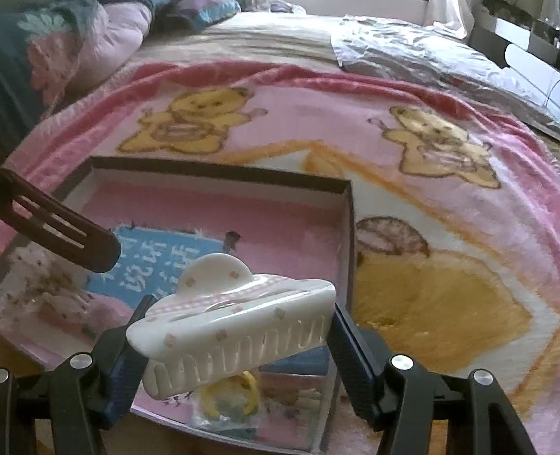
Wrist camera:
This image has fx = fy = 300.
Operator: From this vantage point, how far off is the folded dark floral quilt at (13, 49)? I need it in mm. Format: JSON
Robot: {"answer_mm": 281}
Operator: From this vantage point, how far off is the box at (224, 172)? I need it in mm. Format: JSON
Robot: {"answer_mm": 290}
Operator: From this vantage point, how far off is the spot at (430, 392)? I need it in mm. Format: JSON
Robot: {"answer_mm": 61}
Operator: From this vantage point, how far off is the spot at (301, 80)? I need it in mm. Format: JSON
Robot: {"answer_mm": 516}
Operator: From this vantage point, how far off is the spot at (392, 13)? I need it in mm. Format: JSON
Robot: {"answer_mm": 1959}
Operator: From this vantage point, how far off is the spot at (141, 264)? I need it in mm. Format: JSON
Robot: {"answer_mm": 239}
